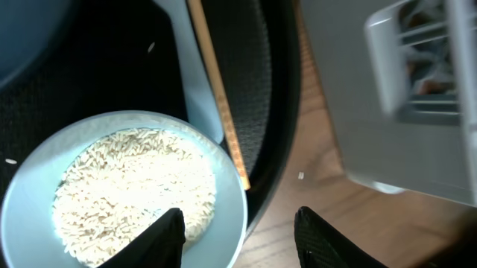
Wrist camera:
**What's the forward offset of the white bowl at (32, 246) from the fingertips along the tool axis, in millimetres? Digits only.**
16

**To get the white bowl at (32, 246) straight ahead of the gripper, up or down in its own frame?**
down

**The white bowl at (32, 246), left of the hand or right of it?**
left

